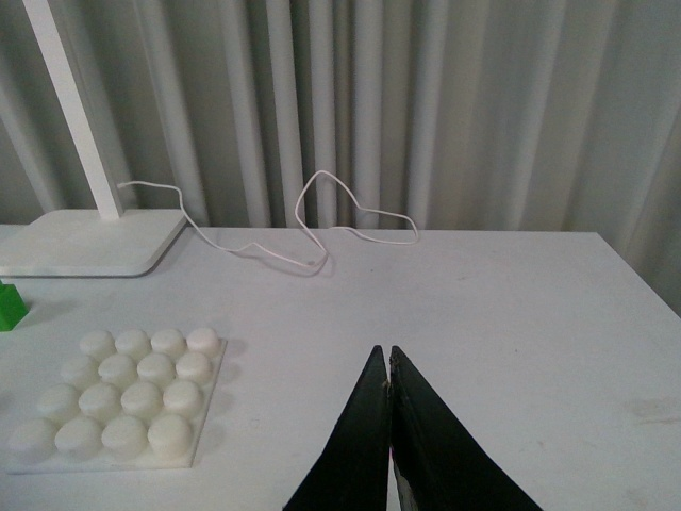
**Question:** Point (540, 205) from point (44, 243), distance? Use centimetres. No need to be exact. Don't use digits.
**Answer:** sixty-seven centimetres

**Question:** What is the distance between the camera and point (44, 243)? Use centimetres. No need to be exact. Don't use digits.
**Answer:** fifty-three centimetres

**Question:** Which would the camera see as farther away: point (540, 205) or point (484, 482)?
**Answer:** point (540, 205)

